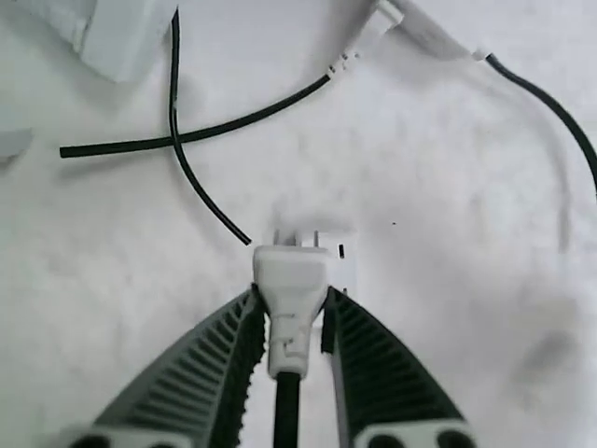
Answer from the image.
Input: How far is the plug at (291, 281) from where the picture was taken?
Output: 11.9 cm.
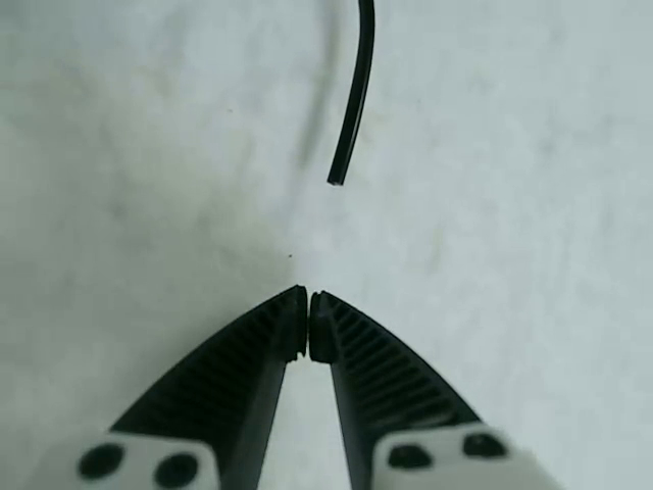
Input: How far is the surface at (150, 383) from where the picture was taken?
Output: 14.3 cm.
